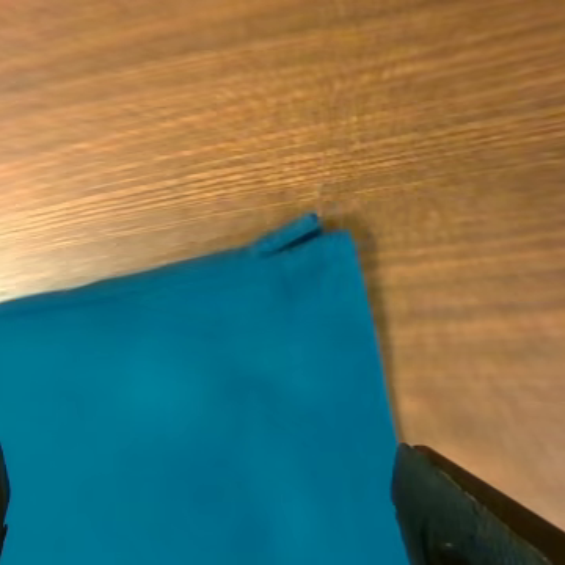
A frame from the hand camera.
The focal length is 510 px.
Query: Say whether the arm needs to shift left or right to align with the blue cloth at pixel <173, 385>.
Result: Confirmed: left.
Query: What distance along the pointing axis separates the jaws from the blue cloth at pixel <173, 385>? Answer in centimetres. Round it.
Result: It's 11 cm.
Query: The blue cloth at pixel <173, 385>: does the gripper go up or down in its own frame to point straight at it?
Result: Move the gripper down.
